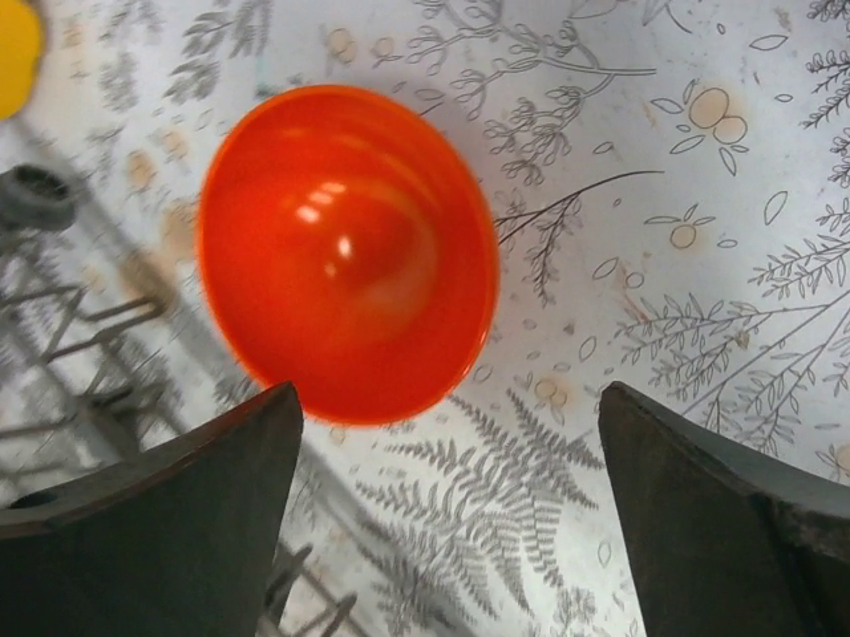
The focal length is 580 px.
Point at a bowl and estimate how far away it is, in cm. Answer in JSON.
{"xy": [345, 239], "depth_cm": 21.6}
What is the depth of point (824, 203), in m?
0.182
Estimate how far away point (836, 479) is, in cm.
20.1
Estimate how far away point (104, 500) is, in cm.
7.4
